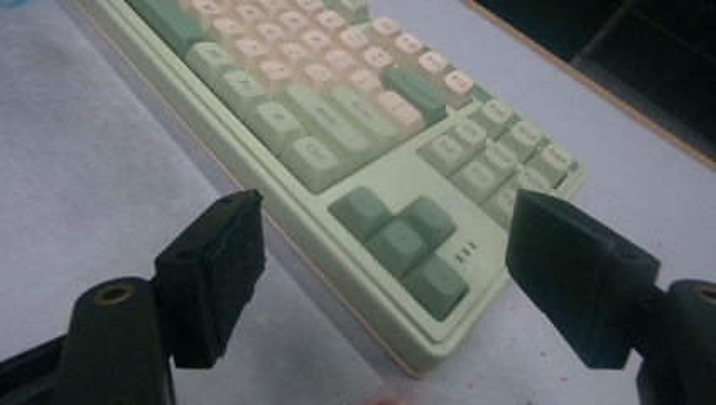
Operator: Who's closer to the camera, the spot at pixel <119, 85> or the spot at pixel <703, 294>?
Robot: the spot at pixel <703, 294>
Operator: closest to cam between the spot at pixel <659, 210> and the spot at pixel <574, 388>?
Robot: the spot at pixel <574, 388>
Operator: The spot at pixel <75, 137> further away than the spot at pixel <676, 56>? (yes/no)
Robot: no
